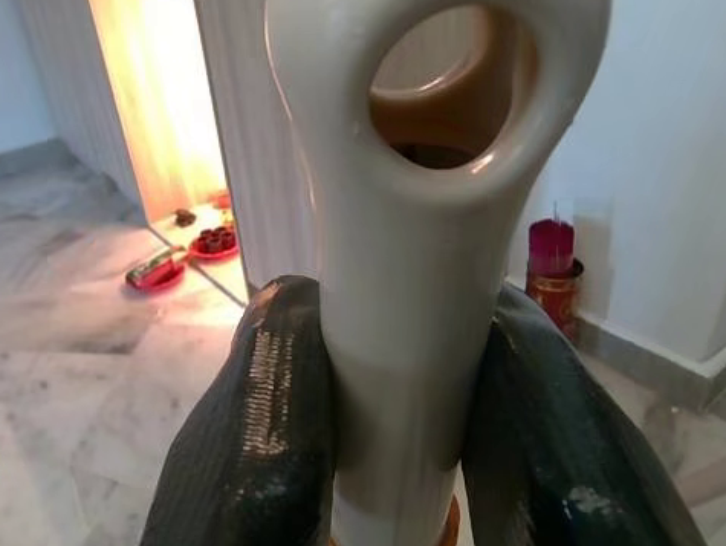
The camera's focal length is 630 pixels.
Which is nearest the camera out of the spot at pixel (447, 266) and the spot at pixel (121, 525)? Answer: spot at pixel (447, 266)
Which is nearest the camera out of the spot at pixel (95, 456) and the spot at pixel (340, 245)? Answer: spot at pixel (340, 245)
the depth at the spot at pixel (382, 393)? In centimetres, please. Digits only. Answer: 7.5
